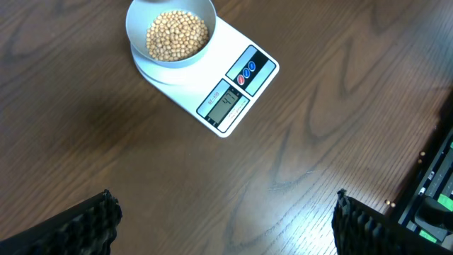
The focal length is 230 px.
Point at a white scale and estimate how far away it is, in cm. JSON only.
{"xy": [216, 87], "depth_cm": 35.4}
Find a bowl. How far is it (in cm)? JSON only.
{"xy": [142, 13], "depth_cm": 32.1}
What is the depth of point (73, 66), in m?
0.376
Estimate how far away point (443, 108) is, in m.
0.387
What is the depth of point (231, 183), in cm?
35.2
